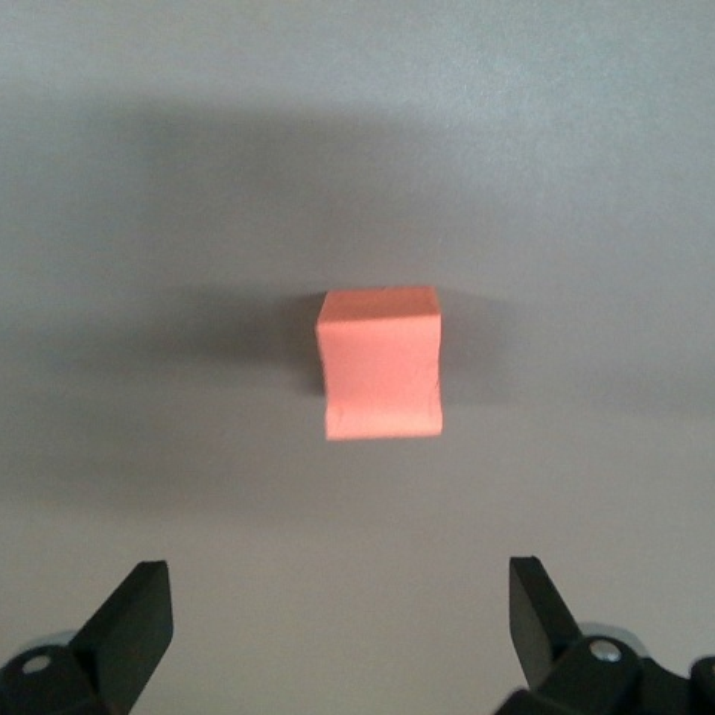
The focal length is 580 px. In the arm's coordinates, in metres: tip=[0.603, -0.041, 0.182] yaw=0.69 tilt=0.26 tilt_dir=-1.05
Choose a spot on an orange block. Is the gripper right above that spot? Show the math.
Orange block: at (379, 365)
Where the gripper would land: (366, 383)
Error right in the image: about 0.006 m
Error up in the image: about 0.009 m
Image right, in the arm's axes = (cos(yaw), sin(yaw)) = (cos(0.69), sin(0.69)) = (0.771, 0.637)
Image up, in the arm's axes = (-sin(yaw), cos(yaw)) = (-0.637, 0.771)
Move = error right * image right + error up * image up = 0.006 * (0.771, 0.637) + 0.009 * (-0.637, 0.771) = (-0.001, 0.011) m
New position = tip + move = (0.603, -0.041) + (-0.001, 0.011) = (0.602, -0.030) m
Length of the move = sqrt((-0.001)^2 + 0.011^2) = 0.011 m
Lined up (within 0.02 m)? 0.011 < 0.02, so yes
